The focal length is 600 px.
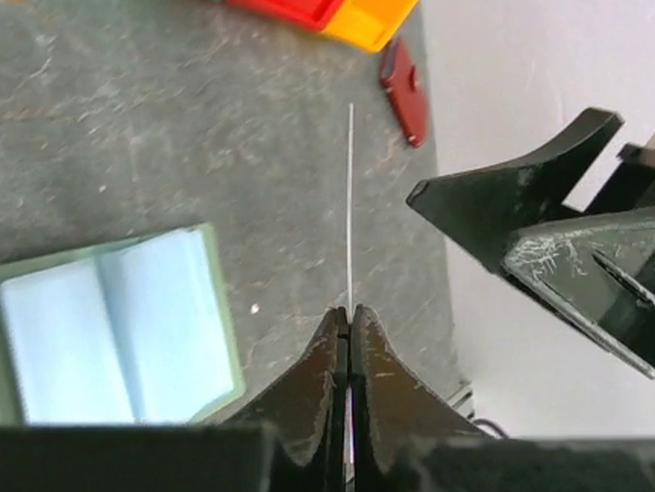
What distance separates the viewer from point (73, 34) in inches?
11.13

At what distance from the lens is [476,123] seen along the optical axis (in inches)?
32.57

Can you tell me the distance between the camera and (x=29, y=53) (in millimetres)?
261

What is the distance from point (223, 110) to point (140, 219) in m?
0.11

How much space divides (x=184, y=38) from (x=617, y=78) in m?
0.62

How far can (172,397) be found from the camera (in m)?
0.30

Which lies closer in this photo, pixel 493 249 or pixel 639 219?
pixel 639 219

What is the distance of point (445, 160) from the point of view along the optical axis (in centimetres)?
84.6

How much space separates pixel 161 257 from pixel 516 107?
64.1 centimetres

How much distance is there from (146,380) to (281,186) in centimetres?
19.2

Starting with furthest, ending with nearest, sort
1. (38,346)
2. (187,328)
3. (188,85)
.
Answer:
(188,85)
(187,328)
(38,346)

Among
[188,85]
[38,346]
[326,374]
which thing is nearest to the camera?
[326,374]

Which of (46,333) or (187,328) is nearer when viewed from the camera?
(46,333)

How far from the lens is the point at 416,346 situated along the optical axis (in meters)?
0.66

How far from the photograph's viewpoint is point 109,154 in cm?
29.5

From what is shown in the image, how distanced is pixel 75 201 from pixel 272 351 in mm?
175

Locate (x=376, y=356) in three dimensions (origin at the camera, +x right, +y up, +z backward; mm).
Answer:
(9, -20, -110)

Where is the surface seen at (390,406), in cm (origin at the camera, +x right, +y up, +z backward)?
(0.9, -2.3, -8.6)

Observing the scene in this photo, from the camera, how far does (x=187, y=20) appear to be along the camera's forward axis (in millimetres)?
358

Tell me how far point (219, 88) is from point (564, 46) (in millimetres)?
582

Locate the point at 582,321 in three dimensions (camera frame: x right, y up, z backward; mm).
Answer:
(93, -27, -210)

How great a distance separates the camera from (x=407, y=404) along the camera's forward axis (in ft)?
0.28
